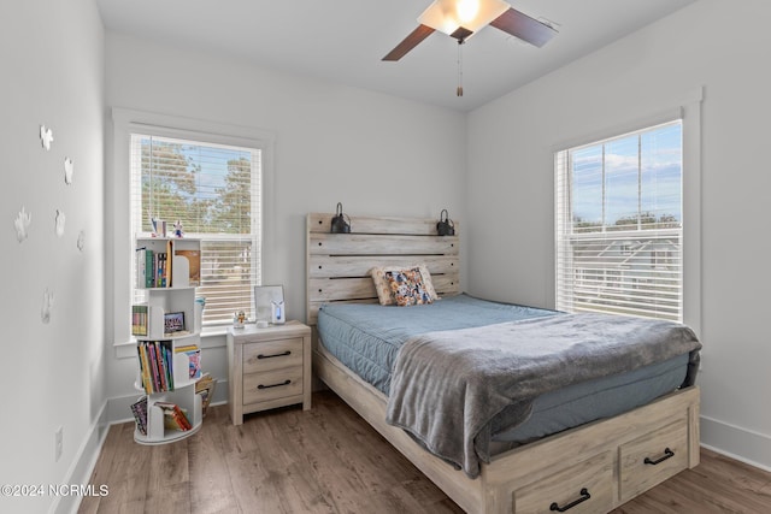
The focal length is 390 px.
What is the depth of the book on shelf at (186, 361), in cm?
264.6
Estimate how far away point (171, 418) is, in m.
2.570
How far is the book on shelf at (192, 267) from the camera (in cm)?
263.9
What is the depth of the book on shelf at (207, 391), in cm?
286.1
